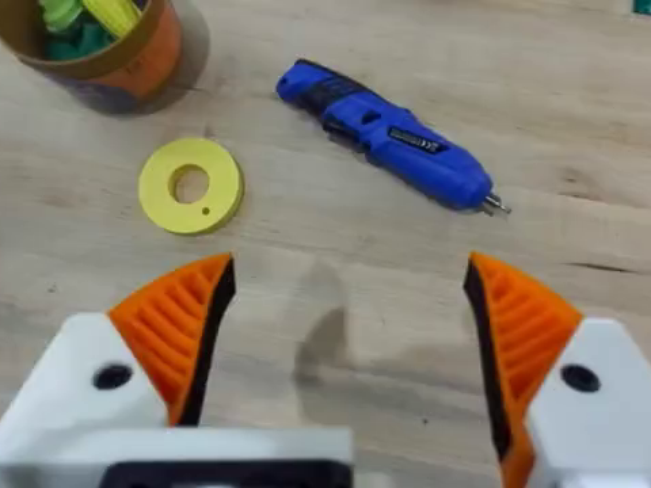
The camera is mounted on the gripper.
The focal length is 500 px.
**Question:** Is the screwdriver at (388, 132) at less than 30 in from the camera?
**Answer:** Yes

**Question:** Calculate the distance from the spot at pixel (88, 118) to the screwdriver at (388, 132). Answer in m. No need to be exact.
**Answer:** It comes to 0.28 m.

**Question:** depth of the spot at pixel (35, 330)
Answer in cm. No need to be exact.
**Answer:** Somewhere near 43 cm.

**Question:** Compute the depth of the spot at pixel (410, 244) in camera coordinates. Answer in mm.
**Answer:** It's roughly 429 mm from the lens.

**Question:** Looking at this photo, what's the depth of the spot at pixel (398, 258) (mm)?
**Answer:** Approximately 428 mm.

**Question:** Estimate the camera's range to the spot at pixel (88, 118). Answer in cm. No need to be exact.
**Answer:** It's about 47 cm away.

